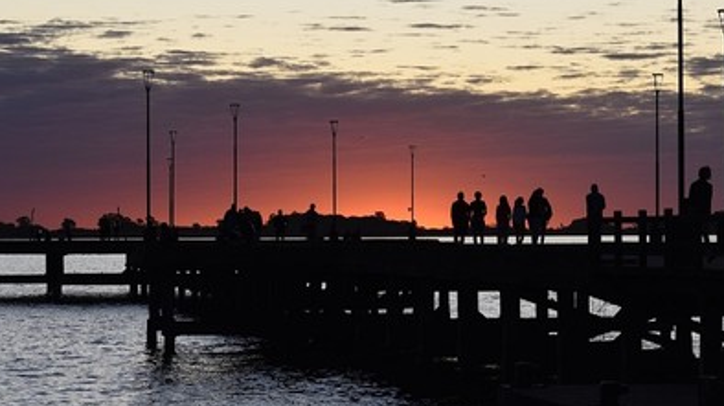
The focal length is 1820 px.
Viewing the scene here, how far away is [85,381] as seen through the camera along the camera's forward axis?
59346 millimetres

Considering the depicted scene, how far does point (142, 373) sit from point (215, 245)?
860 cm

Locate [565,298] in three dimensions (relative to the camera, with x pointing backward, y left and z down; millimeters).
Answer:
(-36969, -4137, 1949)

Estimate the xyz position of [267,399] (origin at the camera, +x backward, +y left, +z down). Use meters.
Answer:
(-49.71, 2.57, 5.35)

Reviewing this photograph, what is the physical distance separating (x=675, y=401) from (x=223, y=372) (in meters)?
35.5

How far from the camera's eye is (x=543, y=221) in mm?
52735

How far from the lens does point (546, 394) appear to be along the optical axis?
27184mm

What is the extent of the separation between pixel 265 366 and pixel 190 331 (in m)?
2.81

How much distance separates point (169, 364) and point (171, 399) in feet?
41.9

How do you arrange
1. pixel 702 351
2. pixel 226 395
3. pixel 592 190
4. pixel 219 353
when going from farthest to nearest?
pixel 219 353, pixel 226 395, pixel 592 190, pixel 702 351

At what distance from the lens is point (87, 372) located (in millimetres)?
62775

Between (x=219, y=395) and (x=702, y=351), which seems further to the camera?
(x=219, y=395)

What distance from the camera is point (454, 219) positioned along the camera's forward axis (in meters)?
58.6

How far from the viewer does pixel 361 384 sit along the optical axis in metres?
52.8

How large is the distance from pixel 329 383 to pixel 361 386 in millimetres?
2246

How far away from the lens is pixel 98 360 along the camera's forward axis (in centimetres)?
6780

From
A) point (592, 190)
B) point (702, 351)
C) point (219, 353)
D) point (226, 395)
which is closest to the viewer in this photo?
point (702, 351)

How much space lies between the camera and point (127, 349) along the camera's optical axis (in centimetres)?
7417

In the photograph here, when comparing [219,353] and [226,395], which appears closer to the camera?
[226,395]

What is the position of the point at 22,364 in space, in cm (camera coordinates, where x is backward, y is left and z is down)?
(-6773, 1248, 596)

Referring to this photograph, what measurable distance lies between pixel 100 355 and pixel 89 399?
18.3m

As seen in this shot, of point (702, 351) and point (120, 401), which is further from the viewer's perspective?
point (120, 401)

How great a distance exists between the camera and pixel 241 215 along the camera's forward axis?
74479mm
